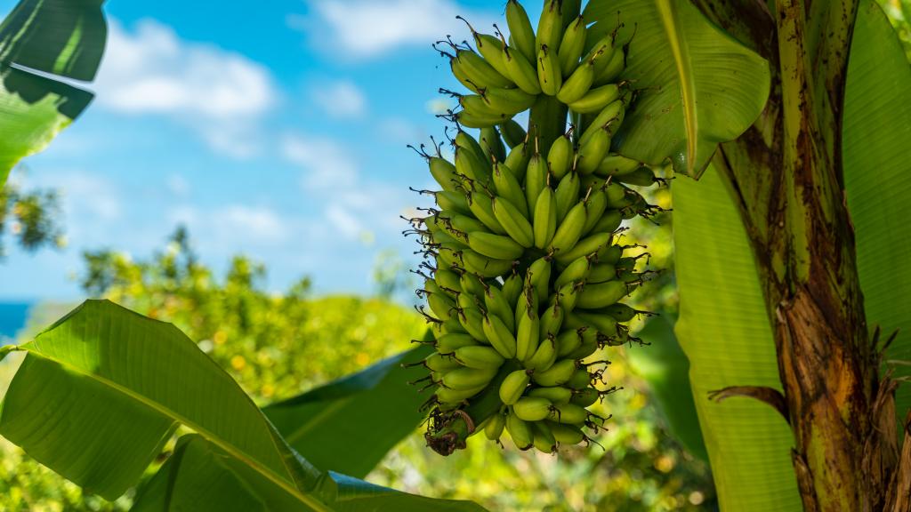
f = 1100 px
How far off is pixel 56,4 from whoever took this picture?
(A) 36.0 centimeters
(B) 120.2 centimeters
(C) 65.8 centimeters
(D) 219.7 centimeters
(D)
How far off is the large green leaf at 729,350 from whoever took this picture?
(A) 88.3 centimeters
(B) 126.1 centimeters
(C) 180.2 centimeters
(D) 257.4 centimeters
(C)
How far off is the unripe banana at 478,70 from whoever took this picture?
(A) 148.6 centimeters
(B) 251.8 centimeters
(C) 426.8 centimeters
(A)
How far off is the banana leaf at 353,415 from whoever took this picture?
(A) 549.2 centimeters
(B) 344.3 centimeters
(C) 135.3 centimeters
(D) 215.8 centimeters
(D)
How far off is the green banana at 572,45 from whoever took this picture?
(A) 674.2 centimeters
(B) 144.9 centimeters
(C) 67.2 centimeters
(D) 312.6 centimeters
(B)
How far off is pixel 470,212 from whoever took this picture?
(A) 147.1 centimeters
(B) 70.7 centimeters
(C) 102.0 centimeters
(A)
